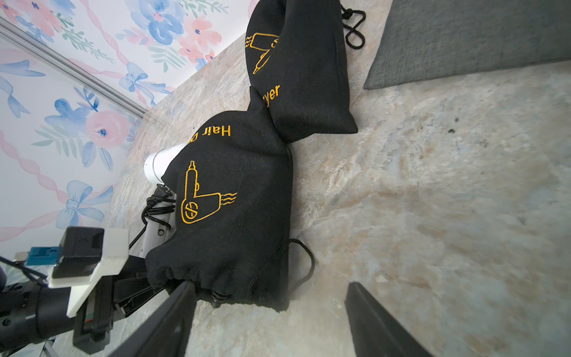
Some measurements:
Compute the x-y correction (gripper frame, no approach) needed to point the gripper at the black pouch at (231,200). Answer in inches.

1.9 left / 1.4 down

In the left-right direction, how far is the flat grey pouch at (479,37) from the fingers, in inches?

7.8 right

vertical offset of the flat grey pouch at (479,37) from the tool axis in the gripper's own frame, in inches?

4.5 up

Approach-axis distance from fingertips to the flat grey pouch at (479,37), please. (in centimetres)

17.0

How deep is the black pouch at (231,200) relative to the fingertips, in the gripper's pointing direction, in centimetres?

13.1

